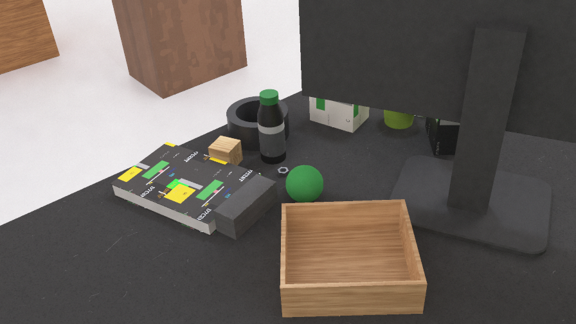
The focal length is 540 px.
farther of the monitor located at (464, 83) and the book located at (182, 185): the book
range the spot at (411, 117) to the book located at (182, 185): 42 cm
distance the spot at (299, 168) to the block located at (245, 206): 10 cm
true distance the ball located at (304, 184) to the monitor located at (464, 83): 26 cm
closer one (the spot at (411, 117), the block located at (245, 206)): the block located at (245, 206)
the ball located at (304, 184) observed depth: 78 cm
